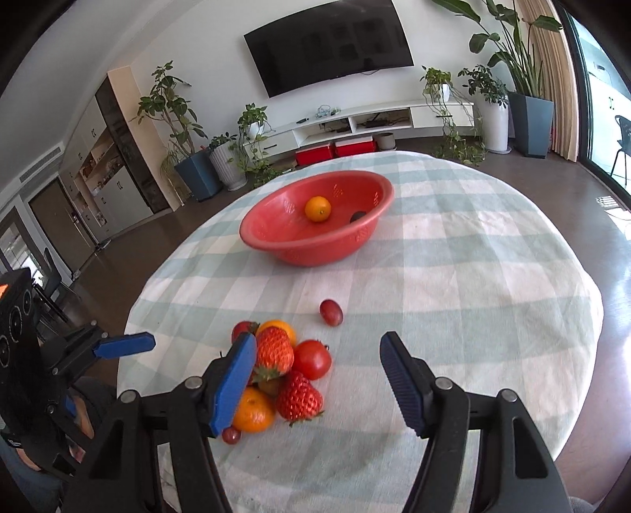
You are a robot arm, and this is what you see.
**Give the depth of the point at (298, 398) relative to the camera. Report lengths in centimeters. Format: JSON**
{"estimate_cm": 14.6}

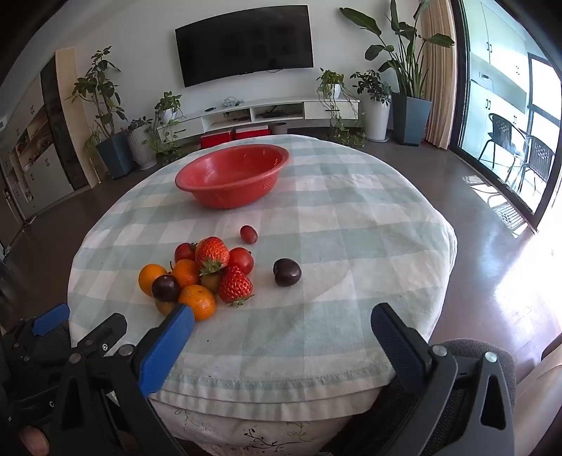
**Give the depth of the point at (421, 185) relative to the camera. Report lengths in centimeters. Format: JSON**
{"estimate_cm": 124.3}

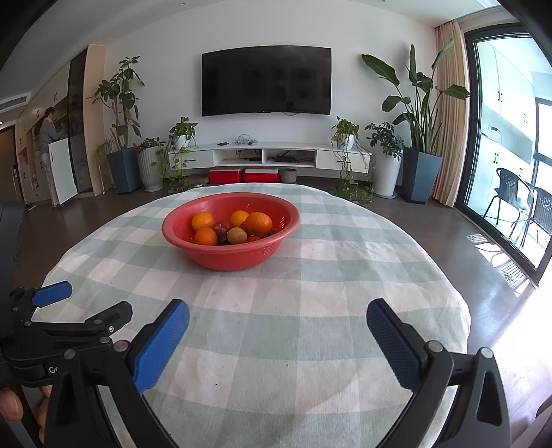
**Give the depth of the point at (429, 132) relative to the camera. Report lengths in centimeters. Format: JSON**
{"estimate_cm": 156.4}

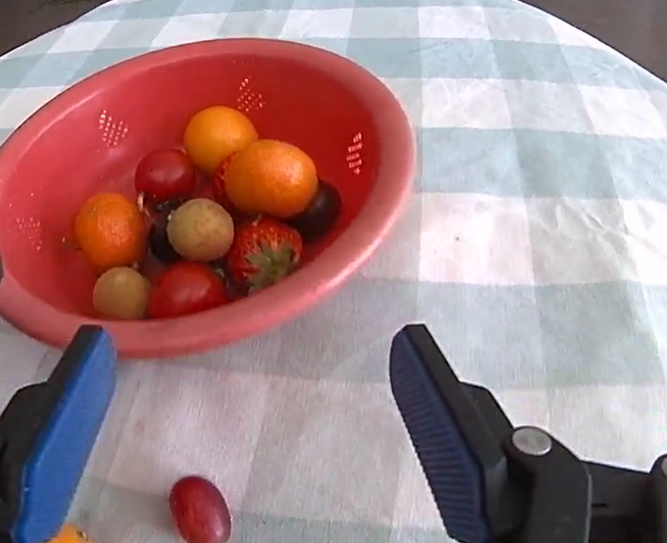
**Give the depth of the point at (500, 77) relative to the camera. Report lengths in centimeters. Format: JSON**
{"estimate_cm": 33.2}

